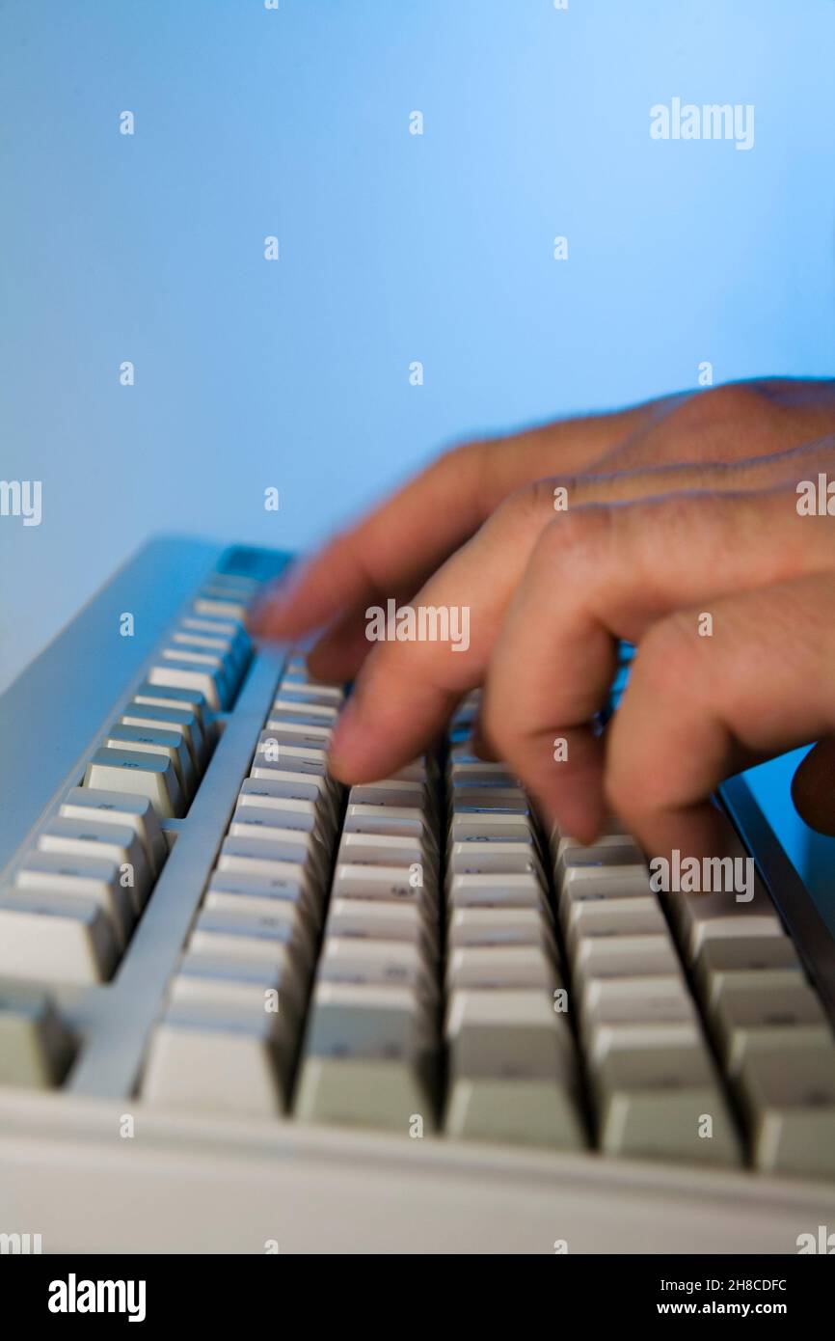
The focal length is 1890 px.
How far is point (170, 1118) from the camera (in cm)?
24.1
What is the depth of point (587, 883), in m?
0.28
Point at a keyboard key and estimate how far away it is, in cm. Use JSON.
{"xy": [659, 1094], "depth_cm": 23.9}
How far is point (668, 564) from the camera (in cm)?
29.2
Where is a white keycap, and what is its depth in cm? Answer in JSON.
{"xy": [213, 1070], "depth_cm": 24.0}
